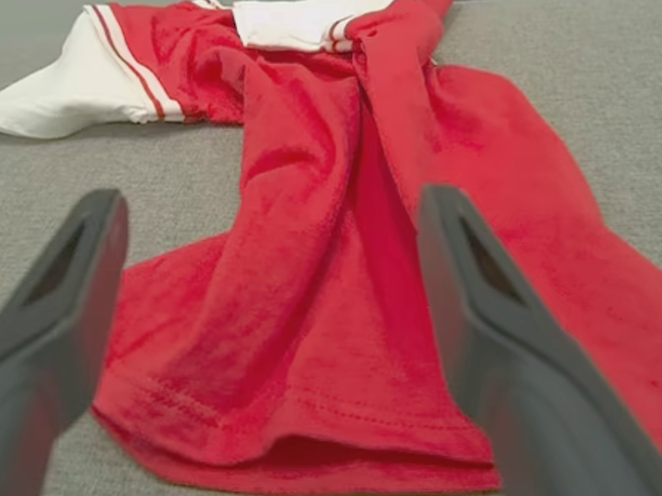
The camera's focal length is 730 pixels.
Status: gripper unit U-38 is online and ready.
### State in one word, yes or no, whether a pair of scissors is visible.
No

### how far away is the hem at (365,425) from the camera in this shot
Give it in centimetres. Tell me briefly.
Approximately 22.8cm.

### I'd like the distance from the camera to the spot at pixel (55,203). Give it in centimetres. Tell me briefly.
Maybe 33.7cm.

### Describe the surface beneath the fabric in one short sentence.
The fabric is lying on a gray, textured surface.

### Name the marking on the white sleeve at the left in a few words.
Thin red stripe

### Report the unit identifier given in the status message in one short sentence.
The unit identifier is U-38.

